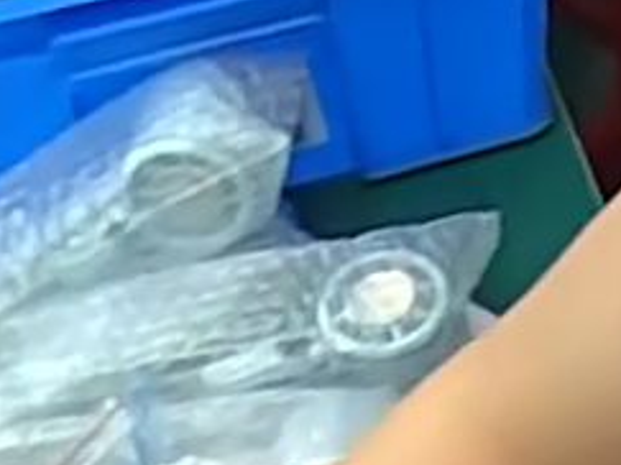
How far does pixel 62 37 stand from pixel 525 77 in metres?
0.22

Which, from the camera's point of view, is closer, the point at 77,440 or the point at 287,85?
the point at 77,440

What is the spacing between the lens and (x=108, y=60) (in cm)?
67.8

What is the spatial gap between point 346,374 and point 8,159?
177 mm

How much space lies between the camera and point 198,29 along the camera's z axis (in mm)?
679

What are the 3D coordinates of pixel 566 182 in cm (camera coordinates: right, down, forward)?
(13.2, -2.6, 80.1)

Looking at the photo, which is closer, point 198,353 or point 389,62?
point 198,353

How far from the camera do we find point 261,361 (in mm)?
651

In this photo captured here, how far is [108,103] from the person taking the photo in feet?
2.25

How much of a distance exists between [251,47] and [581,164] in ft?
0.66

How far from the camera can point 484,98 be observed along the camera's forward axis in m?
0.76

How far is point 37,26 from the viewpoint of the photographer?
2.180ft

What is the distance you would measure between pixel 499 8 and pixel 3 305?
10.15 inches

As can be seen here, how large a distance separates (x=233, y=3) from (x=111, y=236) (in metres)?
0.11

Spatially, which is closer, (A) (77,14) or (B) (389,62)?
(A) (77,14)

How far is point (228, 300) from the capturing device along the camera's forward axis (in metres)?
0.66

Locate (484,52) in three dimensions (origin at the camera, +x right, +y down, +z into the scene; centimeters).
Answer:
(8.2, -8.6, 74.0)

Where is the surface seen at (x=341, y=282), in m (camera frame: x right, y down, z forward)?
(0.013, 0.021, 0.668)

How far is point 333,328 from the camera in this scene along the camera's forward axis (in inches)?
25.94

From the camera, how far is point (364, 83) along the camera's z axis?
2.411 feet

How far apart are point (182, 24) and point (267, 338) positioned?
0.453 feet
